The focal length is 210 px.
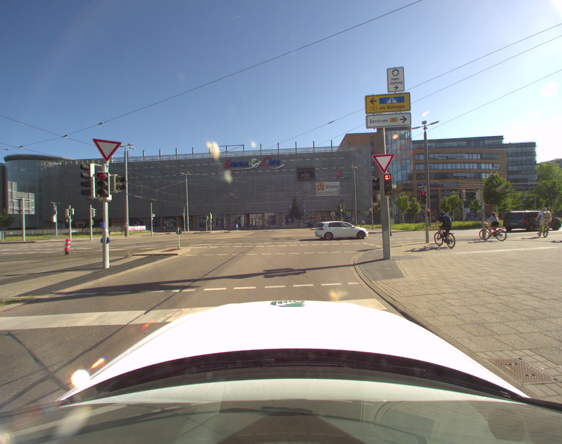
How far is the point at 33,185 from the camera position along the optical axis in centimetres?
6674

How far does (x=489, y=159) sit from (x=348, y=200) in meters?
50.4

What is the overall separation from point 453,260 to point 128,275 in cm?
1016

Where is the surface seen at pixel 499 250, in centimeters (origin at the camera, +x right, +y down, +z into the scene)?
(851, 118, 832)

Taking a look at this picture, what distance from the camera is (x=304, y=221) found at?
6305cm

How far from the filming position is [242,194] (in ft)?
209

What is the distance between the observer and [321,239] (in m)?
16.5

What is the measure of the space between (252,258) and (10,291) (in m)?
6.32

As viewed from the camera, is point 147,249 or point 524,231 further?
point 524,231

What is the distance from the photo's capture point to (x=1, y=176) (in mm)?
70270

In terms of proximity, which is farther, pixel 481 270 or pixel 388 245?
pixel 388 245

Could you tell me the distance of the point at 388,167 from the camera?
7.98 m

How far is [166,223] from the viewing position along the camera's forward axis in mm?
65316

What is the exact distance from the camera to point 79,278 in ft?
18.7

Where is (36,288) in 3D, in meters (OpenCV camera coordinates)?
(-5.90, 1.58, 4.99)

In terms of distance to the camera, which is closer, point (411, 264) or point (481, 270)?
point (481, 270)

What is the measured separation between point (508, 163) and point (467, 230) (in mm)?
77943

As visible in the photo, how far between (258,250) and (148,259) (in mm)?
4903

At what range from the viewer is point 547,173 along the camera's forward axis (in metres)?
75.7

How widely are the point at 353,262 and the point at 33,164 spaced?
10336 centimetres

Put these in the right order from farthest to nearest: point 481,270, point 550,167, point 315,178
point 550,167 → point 315,178 → point 481,270

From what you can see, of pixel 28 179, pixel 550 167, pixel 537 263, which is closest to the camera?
pixel 537 263

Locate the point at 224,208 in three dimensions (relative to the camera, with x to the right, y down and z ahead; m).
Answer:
(-18.30, -3.59, 63.68)
